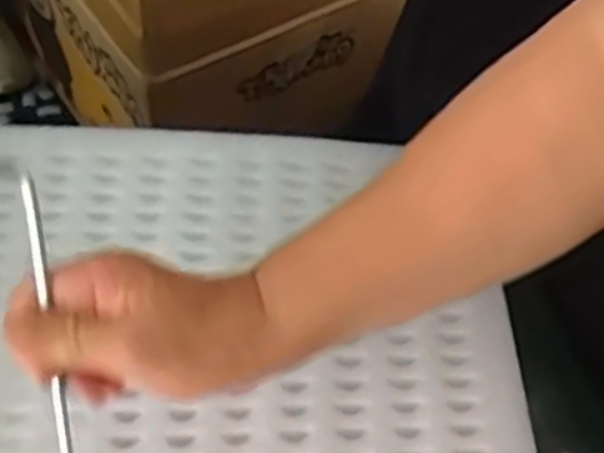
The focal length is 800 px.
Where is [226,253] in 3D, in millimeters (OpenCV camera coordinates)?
(-45, 18, 491)

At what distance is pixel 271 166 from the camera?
1.760ft

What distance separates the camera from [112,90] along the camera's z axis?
2.757 feet

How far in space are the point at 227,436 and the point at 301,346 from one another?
8.7cm

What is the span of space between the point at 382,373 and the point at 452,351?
0.043m

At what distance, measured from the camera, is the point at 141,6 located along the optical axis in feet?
2.279

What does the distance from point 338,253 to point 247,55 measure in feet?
1.549

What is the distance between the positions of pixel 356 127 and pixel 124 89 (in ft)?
0.938

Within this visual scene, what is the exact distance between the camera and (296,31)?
81.3 cm

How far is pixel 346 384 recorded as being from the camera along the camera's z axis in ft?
1.429

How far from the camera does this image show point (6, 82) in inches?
41.61

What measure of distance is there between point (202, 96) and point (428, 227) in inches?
18.69

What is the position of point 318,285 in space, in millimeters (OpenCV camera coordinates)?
(8, 28, 364)

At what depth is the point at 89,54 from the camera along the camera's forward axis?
86.4 cm

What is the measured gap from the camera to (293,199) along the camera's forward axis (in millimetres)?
515

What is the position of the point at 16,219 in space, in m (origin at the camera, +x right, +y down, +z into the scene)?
(-0.174, -0.002, 0.505)

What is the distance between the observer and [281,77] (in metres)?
0.845
